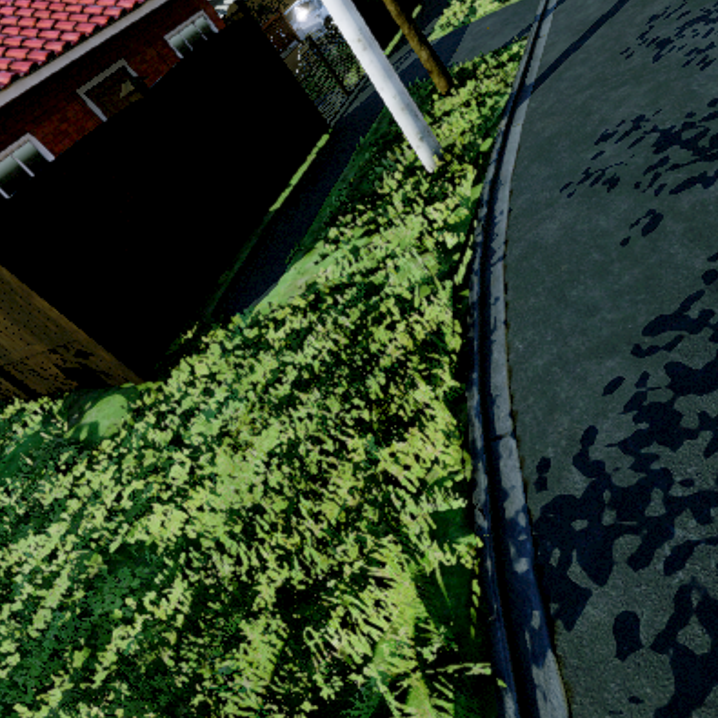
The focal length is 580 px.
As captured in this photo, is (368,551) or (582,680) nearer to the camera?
(582,680)

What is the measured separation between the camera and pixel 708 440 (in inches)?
114

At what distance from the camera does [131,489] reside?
20.1 ft

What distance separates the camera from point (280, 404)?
549cm

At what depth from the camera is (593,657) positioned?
2657 millimetres

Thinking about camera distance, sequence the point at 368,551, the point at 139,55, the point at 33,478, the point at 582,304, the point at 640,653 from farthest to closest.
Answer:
the point at 139,55
the point at 33,478
the point at 582,304
the point at 368,551
the point at 640,653

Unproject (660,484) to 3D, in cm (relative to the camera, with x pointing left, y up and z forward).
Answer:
(-155, -63, 291)

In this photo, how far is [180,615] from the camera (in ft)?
14.2

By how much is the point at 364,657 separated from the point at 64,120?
526 inches

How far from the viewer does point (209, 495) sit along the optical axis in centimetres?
506

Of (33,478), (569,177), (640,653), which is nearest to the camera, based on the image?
(640,653)

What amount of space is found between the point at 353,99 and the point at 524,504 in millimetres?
10492

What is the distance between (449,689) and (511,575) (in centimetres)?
61

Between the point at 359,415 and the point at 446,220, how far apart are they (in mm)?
2608

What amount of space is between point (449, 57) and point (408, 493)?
29.1 ft

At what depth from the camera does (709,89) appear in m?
4.79

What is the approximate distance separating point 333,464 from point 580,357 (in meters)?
1.98

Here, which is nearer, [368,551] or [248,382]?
[368,551]

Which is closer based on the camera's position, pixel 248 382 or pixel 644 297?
pixel 644 297

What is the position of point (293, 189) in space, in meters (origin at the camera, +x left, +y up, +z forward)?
(1.06, 2.88, 9.68)

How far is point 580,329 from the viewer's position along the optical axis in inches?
154

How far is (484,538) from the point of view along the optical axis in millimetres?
3322

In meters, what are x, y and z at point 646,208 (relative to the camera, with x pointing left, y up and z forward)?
(-2.29, 1.20, 4.30)
